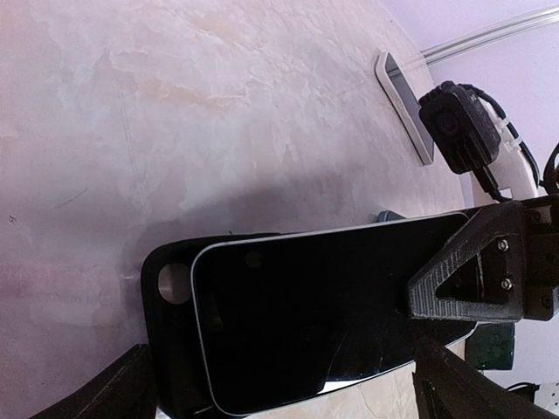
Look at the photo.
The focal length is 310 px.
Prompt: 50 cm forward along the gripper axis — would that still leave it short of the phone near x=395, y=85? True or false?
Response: False

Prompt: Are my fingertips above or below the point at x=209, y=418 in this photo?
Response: In the photo, the fingertips are above the point at x=209, y=418.

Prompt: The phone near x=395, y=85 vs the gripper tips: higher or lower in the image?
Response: In the image, the phone near x=395, y=85 appears higher than the gripper tips.

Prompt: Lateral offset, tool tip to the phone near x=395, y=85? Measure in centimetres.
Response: Best guess: 13.3 cm right.

